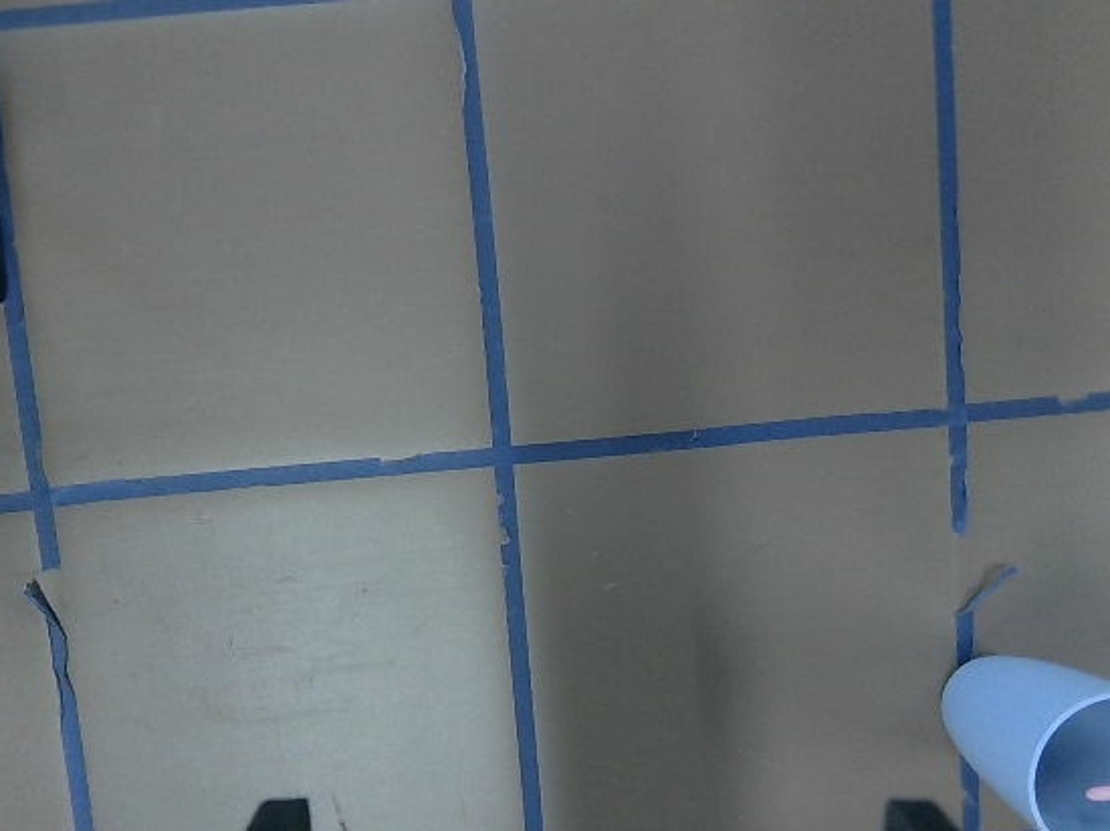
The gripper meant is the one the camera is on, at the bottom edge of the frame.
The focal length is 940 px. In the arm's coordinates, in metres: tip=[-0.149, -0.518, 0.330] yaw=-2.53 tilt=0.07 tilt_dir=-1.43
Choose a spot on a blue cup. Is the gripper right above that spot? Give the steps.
Blue cup: pixel (1048, 731)
Going straight down, the gripper lands at: (526, 566)
Gap right in the image ~ 0.222 m
Gap up in the image ~ -0.064 m
Image right, in the arm's axes = (cos(yaw), sin(yaw)) = (cos(-2.53), sin(-2.53)) = (-0.819, -0.574)
Image up, in the arm's axes = (-sin(yaw), cos(yaw)) = (0.574, -0.819)
Move = gap right * image right + gap up * image up = 0.222 * (-0.819, -0.574) + (-0.064) * (0.574, -0.819) = (-0.219, -0.075) m
Target = tip + move = (-0.149, -0.518) + (-0.219, -0.075) = (-0.368, -0.593) m
Distance to move = sqrt((-0.219)**2 + (-0.075)**2) = 0.231 m
Lined up (within 0.02 m)? 0.231 >= 0.02, so no
